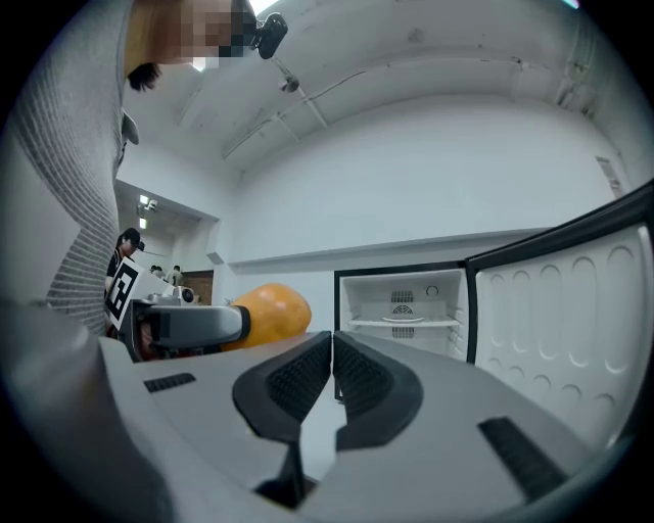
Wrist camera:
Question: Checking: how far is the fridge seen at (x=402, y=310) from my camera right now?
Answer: Somewhere near 0.6m.

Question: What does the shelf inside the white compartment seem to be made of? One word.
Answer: plastic

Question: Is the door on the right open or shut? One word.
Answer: open

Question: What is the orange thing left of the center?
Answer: a mango-like fruit

